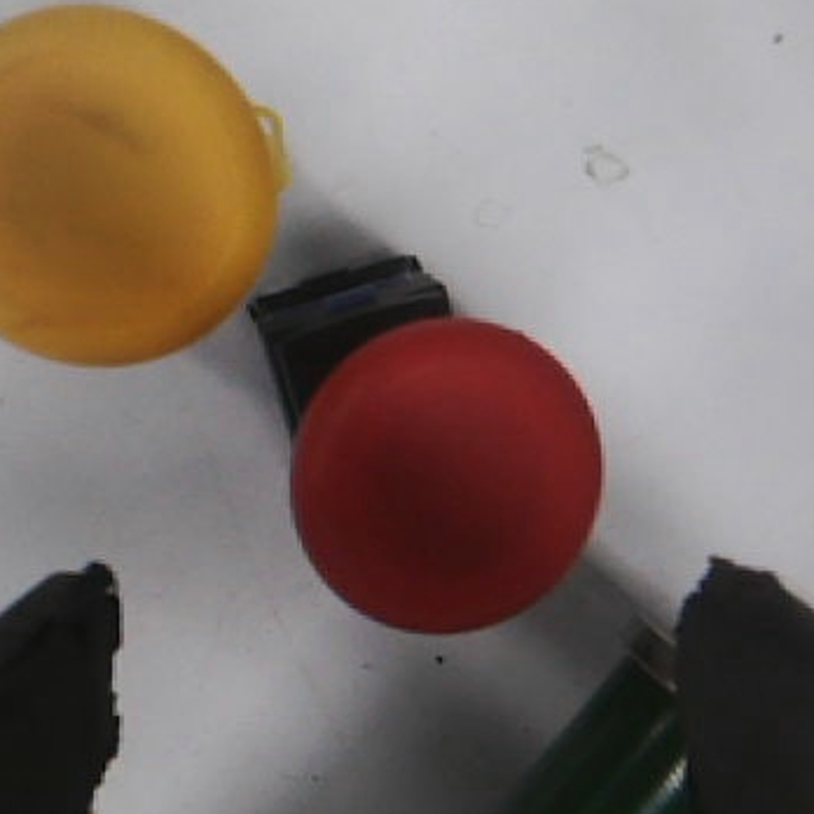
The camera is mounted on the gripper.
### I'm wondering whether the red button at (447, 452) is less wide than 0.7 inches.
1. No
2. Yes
1.

